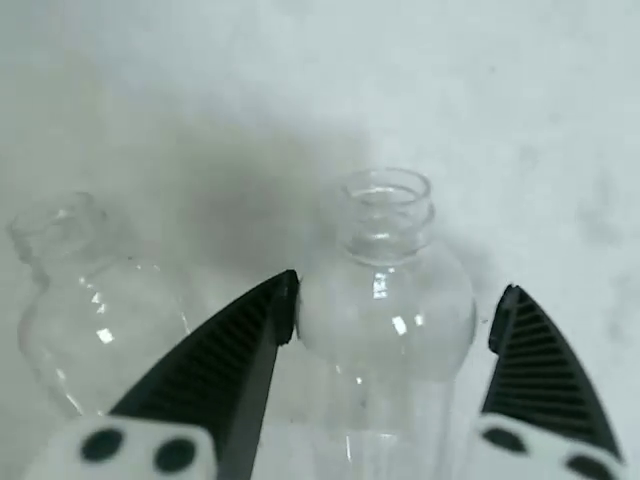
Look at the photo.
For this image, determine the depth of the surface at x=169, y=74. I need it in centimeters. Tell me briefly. The surface at x=169, y=74 is at a depth of 10.2 centimetres.
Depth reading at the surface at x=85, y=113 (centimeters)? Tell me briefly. The estimated depth of the surface at x=85, y=113 from the camera is 10.7 centimetres.
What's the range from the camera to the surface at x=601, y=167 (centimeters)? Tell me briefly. The surface at x=601, y=167 sits 10.9 centimetres from the camera.
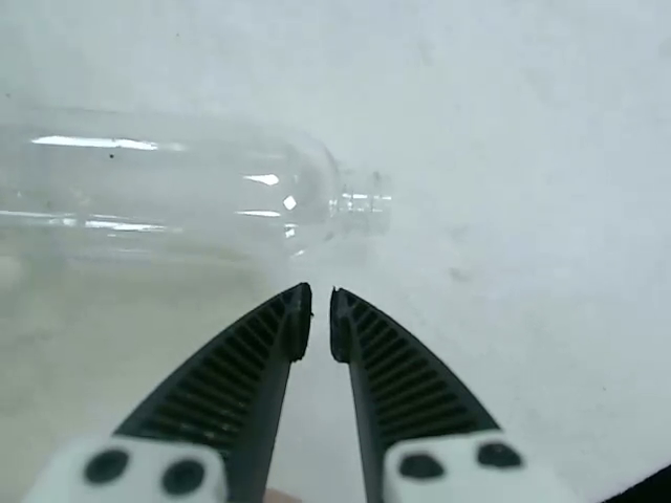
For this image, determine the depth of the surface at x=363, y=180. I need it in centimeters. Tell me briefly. The surface at x=363, y=180 is at a depth of 16.1 centimetres.
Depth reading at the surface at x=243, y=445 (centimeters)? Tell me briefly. The estimated depth of the surface at x=243, y=445 from the camera is 8.3 centimetres.
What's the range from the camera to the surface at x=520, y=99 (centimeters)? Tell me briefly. The surface at x=520, y=99 sits 15.8 centimetres from the camera.
